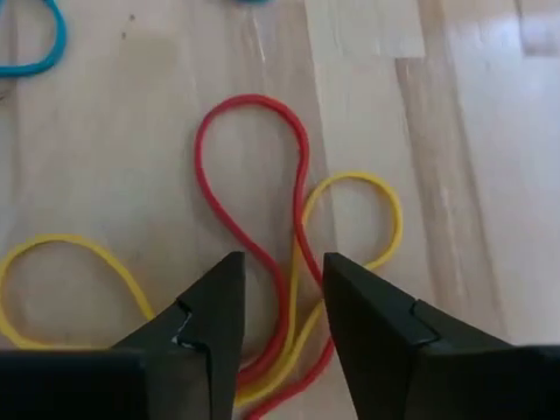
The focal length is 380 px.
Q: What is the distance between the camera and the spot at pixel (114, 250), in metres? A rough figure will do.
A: I'd say 0.10 metres.
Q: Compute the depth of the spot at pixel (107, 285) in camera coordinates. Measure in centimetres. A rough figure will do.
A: Approximately 10 centimetres.
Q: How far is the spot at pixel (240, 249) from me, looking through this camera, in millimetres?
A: It's about 112 millimetres away.
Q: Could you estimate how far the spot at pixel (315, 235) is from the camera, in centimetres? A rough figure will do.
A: 12 centimetres from the camera.
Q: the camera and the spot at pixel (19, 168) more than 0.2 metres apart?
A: no
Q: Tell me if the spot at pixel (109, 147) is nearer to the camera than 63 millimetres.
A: no
